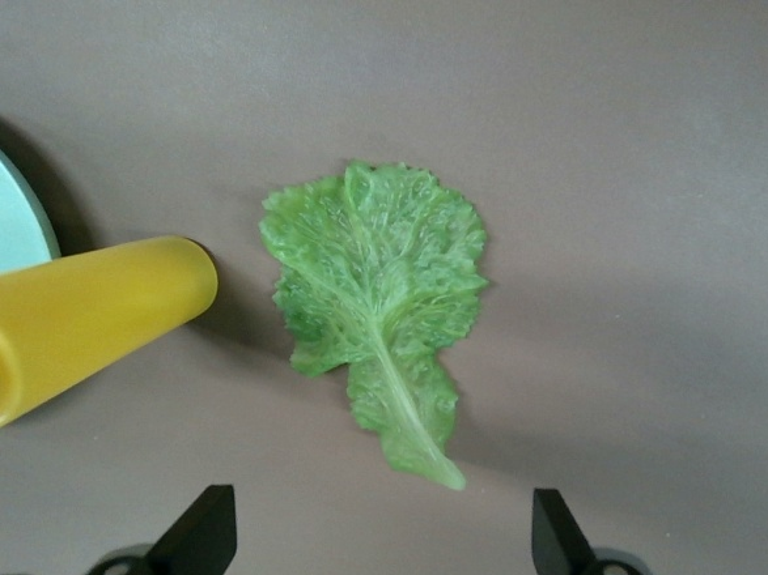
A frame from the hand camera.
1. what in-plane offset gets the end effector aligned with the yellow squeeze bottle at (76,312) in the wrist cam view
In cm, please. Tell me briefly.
Shift it 11.4 centimetres left and 5.8 centimetres up.
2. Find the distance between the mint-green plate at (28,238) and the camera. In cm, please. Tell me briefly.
It's 27.1 centimetres away.
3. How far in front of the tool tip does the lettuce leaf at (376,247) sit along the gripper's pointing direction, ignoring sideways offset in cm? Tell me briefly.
The lettuce leaf at (376,247) is 10.4 centimetres ahead.
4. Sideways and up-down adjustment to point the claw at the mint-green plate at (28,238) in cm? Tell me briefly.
It needs 20.1 centimetres left and 8.9 centimetres up.
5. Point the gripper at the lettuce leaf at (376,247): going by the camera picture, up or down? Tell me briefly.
I'd say up.
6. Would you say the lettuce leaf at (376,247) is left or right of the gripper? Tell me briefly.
That's left.
